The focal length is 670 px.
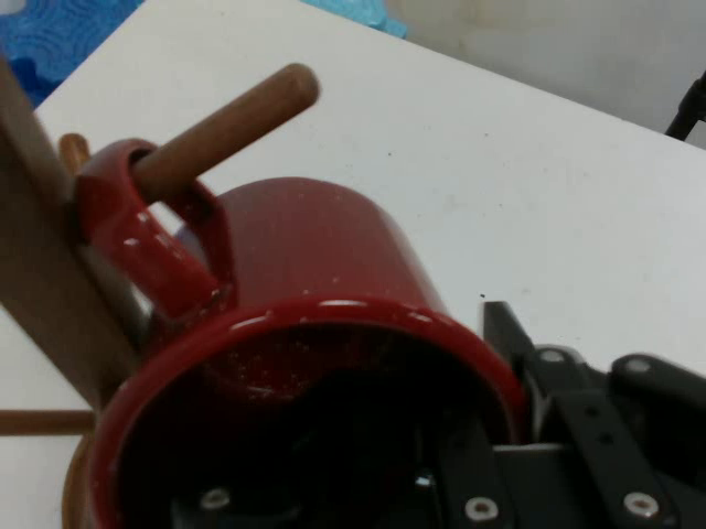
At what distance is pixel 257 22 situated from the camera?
0.575 metres

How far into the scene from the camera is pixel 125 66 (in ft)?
1.768

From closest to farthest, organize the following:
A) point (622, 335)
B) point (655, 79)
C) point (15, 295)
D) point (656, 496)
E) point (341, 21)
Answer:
point (656, 496), point (15, 295), point (622, 335), point (341, 21), point (655, 79)

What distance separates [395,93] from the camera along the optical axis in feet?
1.775

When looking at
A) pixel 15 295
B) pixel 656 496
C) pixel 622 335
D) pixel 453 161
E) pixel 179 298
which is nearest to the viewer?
pixel 656 496

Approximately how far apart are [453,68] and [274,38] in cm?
15.4

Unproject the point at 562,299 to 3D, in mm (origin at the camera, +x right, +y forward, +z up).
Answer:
(139, 449, -24)

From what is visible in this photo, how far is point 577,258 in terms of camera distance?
1.531 feet

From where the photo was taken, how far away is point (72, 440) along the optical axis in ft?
1.265

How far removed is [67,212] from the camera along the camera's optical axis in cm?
14.6

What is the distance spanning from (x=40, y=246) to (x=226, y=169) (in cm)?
35.5

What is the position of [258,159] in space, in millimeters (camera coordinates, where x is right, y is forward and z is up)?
(-71, 498, 78)

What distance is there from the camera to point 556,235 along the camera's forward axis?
0.476 meters

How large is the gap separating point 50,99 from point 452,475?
506mm

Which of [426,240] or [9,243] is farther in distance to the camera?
[426,240]

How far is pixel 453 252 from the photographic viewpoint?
0.464 meters

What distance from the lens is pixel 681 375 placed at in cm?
14.0

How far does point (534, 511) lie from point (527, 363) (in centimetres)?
4.7

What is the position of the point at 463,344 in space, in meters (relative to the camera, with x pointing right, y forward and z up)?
(0.022, 0.131, -0.016)

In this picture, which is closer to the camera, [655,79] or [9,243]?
[9,243]

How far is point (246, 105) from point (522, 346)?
8.2cm

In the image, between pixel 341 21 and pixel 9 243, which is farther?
pixel 341 21

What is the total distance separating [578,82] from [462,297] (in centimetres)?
70.7
